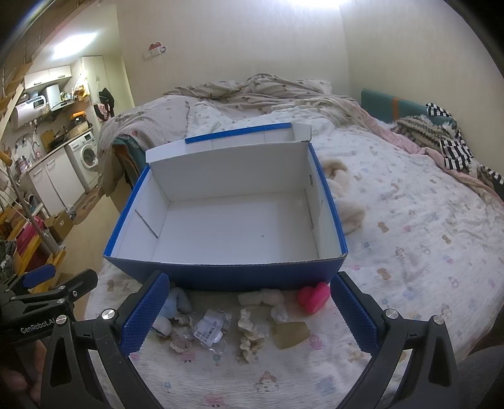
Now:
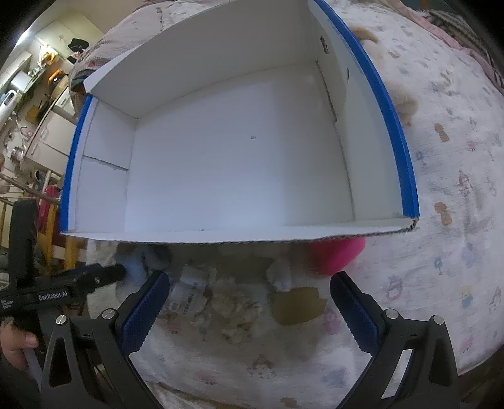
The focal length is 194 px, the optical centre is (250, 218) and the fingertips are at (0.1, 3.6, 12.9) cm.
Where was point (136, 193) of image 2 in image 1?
[164, 253]
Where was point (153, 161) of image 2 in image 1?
[183, 237]
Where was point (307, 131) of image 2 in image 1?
[295, 234]
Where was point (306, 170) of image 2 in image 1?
[294, 256]
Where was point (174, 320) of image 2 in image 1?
[189, 352]
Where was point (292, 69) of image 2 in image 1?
[288, 195]
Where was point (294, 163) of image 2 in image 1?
[287, 253]
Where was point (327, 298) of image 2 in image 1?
[310, 329]
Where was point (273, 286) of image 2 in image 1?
[275, 320]
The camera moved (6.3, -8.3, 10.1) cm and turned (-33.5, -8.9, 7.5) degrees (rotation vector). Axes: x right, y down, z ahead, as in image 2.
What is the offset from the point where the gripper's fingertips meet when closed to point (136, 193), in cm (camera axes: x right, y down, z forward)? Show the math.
Match in image 1: (164, 253)
Lens distortion: too large to triangulate
Depth ≈ 27.1 cm
Right of the camera ≈ -18.3 cm
Down from the camera ≈ -4.1 cm
Offset = (right, down, depth) − fingertips = (-18.3, -4.1, 27.1) − (0.1, 3.6, 12.9) = (-18.4, -7.7, 14.2) cm
Between the fingers? no
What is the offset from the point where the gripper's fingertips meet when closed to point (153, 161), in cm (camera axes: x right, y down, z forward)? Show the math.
Match in image 1: (183, 237)
Lens distortion: too large to triangulate
Depth ≈ 26.3 cm
Right of the camera ≈ -15.0 cm
Down from the camera ≈ -8.8 cm
Offset = (right, down, depth) − fingertips = (-15.0, -8.8, 26.3) − (0.1, 3.6, 12.9) = (-15.1, -12.4, 13.4) cm
Between the fingers? no
